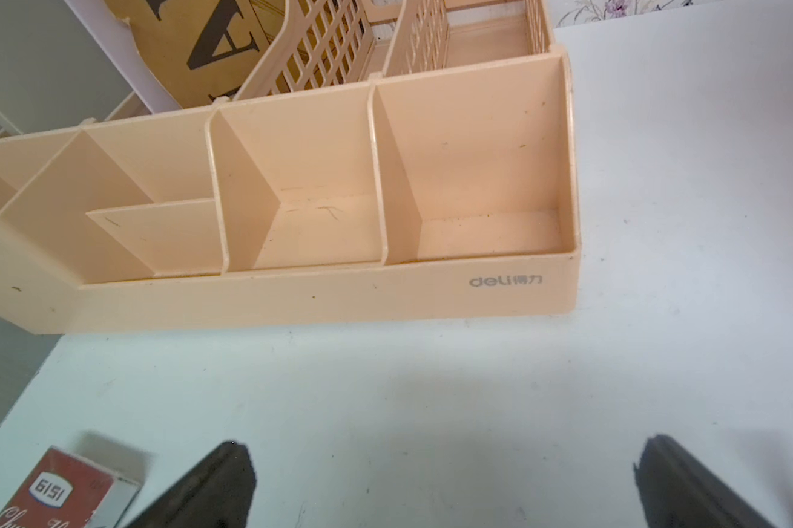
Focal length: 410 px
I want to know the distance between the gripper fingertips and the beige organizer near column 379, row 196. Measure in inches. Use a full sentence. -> The distance from the fingertips to the beige organizer near column 379, row 196 is 4.2 inches.
